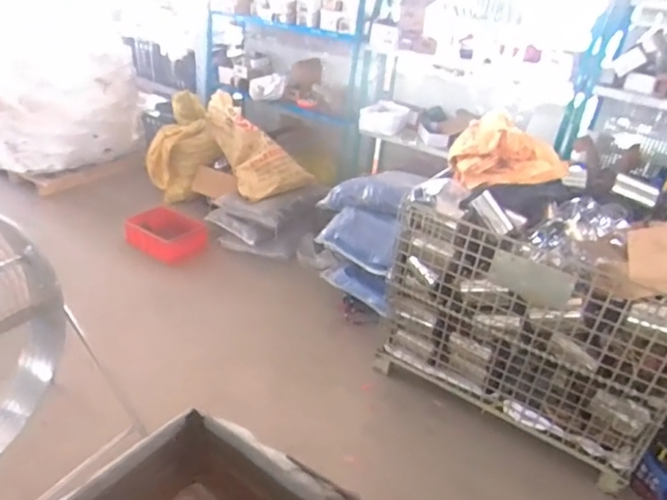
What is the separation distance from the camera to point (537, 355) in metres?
1.638

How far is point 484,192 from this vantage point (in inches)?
67.18

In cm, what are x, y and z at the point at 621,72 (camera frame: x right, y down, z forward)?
(120.5, -74.2, 211.7)

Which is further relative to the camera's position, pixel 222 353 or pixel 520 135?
pixel 222 353

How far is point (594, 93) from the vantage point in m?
2.255

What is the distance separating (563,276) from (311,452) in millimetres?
1095

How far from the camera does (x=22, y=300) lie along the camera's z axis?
4.452 feet

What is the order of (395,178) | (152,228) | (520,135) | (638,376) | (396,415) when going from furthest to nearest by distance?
1. (152,228)
2. (395,178)
3. (396,415)
4. (520,135)
5. (638,376)

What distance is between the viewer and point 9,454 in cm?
158.1

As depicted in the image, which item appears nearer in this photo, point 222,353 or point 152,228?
point 222,353

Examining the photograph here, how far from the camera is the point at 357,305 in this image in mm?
2478

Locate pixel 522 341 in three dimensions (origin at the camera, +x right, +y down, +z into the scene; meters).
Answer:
(0.617, 0.298, 1.656)

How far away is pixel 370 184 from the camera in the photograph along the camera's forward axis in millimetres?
2342

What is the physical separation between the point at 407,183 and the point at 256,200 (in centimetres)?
90.8

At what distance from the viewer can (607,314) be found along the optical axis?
148.6cm

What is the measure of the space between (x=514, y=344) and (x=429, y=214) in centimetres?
51.8

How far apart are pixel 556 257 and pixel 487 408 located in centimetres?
65.1

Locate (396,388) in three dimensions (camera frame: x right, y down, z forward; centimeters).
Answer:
(24.7, 54.6, 200.1)

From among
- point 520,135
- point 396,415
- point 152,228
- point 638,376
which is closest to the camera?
point 638,376

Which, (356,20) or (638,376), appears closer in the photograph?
(638,376)

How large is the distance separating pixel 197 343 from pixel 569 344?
4.361 feet

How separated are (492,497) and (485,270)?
0.776 meters

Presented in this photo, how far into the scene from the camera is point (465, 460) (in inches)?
70.60
